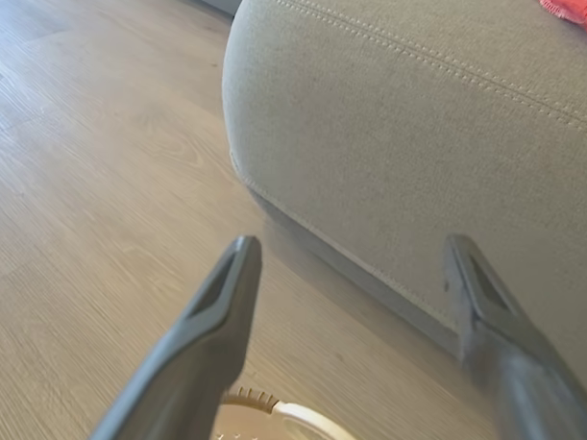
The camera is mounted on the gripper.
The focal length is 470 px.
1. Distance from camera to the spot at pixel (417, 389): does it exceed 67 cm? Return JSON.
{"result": false}
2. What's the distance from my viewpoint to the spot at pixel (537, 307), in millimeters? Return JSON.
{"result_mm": 343}
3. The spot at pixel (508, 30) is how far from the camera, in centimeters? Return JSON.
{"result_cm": 33.1}
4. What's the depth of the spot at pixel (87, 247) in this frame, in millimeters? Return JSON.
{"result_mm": 661}
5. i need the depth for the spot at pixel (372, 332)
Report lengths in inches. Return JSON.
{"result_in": 22.4}
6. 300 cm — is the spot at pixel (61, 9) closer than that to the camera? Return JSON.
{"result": true}
